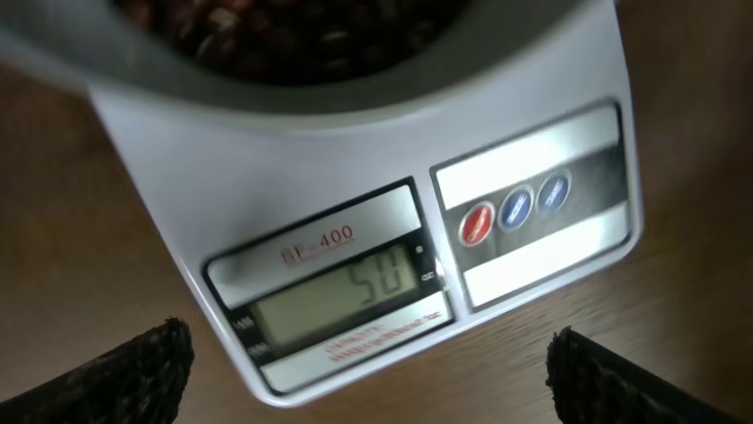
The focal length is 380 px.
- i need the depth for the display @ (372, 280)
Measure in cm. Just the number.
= 12.3
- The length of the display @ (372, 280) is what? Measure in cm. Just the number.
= 5.0
